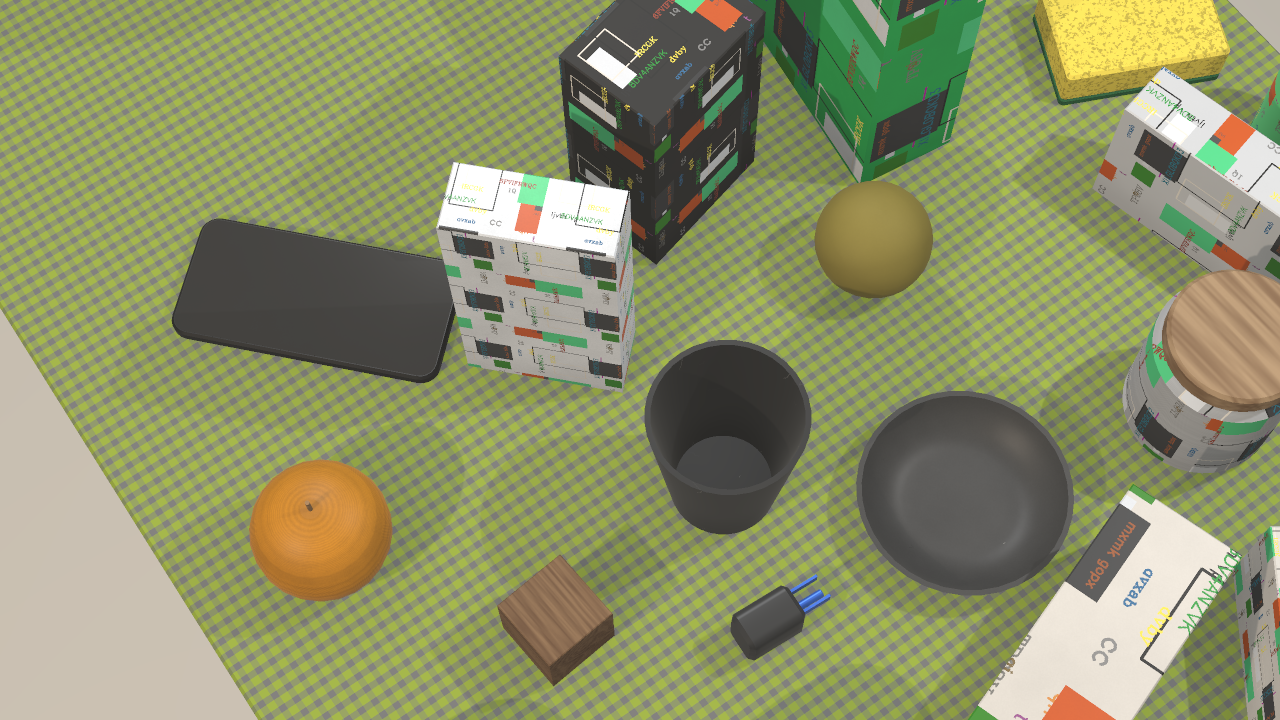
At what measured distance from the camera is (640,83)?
1.027m

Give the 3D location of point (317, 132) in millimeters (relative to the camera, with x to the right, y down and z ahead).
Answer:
(-194, -137, 1204)

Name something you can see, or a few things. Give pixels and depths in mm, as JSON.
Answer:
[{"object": "box", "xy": [664, 108], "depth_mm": 1021}, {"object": "charger", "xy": [773, 619], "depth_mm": 1049}]

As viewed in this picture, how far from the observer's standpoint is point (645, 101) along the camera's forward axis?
1023 millimetres

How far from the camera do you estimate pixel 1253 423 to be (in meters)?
1.037

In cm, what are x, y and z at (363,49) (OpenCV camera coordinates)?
(-17.0, -19.1, 122.6)

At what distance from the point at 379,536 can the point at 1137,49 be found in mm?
529

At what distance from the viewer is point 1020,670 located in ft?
3.194

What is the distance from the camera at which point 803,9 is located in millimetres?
1131

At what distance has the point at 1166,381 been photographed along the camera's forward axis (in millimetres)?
1043

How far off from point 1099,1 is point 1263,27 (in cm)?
90.9

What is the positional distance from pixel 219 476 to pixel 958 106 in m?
0.471

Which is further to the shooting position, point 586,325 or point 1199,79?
point 1199,79

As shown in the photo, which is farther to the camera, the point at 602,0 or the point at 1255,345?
the point at 602,0

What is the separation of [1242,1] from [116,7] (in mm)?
1238

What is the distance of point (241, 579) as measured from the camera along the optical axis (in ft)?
3.587

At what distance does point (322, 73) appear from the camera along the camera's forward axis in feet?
4.003

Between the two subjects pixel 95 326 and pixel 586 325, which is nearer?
pixel 586 325
